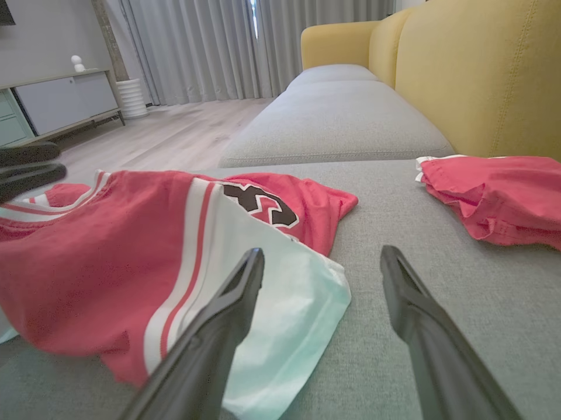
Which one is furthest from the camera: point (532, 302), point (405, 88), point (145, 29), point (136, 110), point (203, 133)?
point (145, 29)

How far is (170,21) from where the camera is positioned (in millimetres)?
3531

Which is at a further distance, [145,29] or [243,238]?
[145,29]

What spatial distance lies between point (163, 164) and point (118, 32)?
2629 millimetres

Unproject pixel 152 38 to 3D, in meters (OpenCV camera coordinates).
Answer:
(-1.463, -1.988, 3.644)

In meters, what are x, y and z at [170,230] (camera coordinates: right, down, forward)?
(-0.068, 0.013, 0.188)

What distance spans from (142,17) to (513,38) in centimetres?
410.3

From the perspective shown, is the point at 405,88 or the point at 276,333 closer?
the point at 276,333

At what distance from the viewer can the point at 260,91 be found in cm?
371.4

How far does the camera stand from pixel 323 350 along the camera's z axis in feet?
0.58

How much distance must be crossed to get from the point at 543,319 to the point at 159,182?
10.48 inches

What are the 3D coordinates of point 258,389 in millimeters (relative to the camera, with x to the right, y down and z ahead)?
(-12, 97, 150)

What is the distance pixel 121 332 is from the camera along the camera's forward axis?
0.16 meters

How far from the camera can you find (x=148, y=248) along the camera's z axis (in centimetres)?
18.7

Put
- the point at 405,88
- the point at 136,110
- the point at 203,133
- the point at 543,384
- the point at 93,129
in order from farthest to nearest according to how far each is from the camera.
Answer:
the point at 136,110
the point at 93,129
the point at 203,133
the point at 405,88
the point at 543,384

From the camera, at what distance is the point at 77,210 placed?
21.0 centimetres

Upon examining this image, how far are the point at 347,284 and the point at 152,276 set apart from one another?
0.13 m

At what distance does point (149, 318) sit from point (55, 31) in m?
3.55

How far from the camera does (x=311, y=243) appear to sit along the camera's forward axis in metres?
0.24

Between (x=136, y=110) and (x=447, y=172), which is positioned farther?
(x=136, y=110)

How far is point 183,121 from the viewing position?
286.7cm

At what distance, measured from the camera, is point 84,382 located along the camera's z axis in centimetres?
18.6

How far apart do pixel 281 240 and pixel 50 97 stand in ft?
9.11
